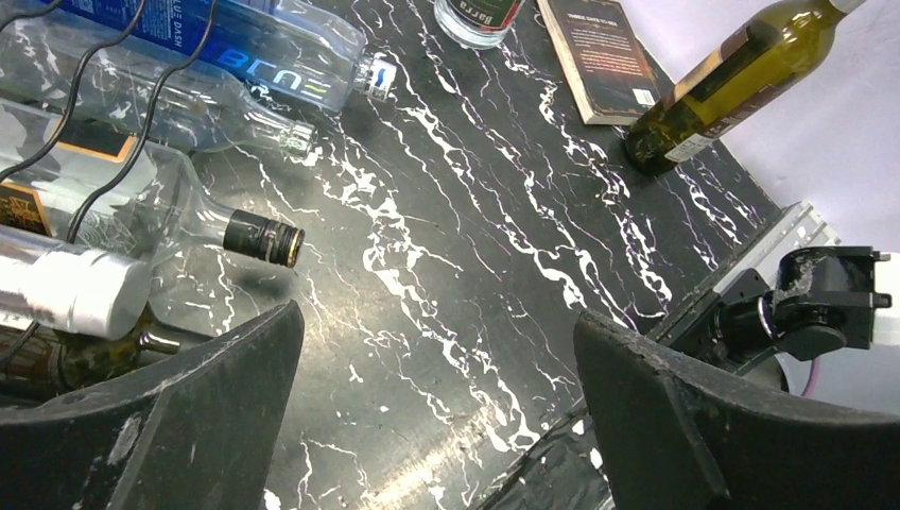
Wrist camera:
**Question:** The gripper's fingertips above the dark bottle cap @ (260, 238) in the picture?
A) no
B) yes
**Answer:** A

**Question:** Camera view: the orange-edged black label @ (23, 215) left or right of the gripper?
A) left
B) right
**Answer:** A

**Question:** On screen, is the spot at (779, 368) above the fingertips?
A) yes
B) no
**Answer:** B

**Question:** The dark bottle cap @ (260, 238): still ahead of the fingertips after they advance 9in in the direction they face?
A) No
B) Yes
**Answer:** A

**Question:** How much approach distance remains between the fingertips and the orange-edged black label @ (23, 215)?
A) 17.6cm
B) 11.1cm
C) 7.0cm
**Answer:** B

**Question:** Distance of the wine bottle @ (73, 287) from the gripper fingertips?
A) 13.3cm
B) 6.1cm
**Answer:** A

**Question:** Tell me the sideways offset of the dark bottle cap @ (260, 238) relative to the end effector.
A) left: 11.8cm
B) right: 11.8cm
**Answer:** A

